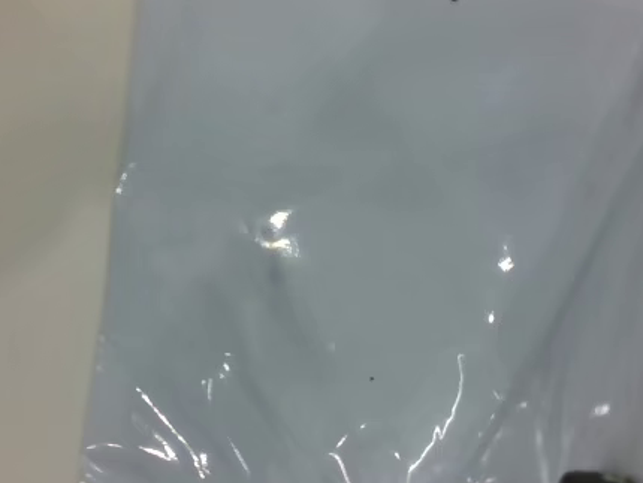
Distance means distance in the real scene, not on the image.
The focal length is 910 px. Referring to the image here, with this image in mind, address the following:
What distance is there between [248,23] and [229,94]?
23 mm

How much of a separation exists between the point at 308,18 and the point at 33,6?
118mm

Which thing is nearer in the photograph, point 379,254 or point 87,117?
point 379,254

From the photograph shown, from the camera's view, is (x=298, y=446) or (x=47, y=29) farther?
(x=47, y=29)

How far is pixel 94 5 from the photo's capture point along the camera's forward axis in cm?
29.4

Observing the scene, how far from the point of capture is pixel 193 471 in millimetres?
218

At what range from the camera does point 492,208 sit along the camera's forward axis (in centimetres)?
19.8

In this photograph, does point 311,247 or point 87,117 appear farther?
point 87,117

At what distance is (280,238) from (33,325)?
116 mm

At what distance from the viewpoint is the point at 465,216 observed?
0.656 ft

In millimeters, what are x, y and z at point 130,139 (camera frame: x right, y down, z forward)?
(-58, -31, 275)

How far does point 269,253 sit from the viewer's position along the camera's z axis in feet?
0.71

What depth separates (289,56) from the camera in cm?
23.6

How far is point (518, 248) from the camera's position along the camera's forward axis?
194 mm

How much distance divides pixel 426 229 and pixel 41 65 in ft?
0.54

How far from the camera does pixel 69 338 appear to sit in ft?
0.93

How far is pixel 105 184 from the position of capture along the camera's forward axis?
0.928 ft

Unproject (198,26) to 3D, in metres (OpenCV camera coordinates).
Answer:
(-0.035, -0.061, 0.261)

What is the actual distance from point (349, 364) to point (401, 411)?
16 millimetres

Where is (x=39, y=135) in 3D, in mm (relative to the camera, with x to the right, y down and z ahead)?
(-93, -35, 299)

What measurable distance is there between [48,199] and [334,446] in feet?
0.47
